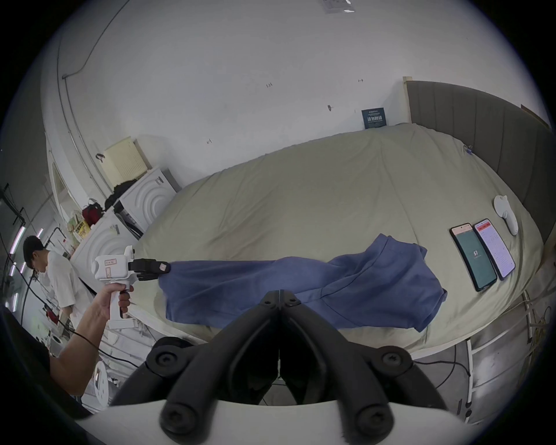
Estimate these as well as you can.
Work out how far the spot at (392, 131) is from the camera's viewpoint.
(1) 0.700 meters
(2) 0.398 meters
(1) 0.700 meters
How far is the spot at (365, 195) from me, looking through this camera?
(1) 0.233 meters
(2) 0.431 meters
(2) 0.431 meters
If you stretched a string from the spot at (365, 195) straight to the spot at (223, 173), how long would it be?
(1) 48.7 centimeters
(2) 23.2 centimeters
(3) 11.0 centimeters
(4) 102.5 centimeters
(4) 102.5 centimeters
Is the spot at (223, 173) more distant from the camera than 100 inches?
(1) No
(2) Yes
(1) No
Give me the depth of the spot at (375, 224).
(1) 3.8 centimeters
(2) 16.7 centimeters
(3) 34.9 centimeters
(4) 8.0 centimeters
(3) 34.9 centimeters
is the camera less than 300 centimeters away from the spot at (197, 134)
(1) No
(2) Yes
(2) Yes
